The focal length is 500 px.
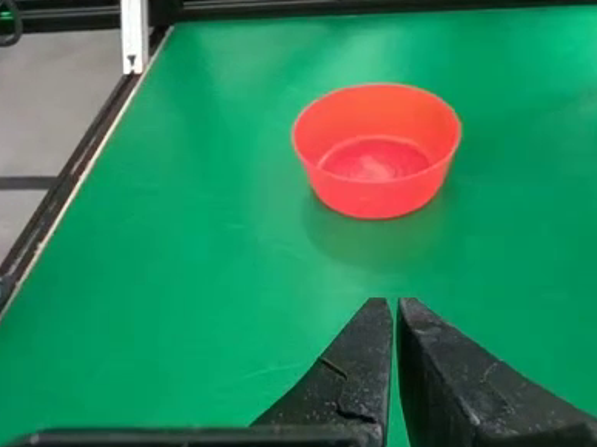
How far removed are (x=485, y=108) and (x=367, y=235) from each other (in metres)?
0.180

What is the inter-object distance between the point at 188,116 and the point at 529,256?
1.050 ft

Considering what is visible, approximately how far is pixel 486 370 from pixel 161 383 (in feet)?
0.818

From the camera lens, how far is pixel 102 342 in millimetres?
313

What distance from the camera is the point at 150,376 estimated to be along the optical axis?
0.957 feet

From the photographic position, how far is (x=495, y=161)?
38.1 centimetres

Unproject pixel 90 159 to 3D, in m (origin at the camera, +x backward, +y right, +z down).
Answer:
(-0.451, -0.175, -0.054)

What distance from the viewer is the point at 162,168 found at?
0.427 metres

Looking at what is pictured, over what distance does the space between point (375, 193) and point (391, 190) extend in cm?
1.1

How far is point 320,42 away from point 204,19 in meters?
0.156

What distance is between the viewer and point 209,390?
0.919ft

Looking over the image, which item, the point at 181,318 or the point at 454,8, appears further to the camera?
the point at 454,8

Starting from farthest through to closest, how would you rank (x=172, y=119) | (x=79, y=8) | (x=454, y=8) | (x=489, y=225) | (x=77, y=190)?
(x=79, y=8) → (x=454, y=8) → (x=172, y=119) → (x=77, y=190) → (x=489, y=225)

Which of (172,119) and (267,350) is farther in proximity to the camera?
(172,119)

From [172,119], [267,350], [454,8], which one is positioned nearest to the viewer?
[267,350]

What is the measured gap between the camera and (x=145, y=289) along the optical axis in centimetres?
33.8

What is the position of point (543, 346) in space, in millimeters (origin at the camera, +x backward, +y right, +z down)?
(-268, 138, 69)

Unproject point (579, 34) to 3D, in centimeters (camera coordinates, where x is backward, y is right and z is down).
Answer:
(-50.1, 29.2, -19.7)

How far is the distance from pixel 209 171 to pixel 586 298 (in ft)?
0.950

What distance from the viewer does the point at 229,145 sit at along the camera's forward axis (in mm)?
438

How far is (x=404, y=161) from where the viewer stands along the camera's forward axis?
391 millimetres

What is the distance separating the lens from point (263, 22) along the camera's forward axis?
1.965ft
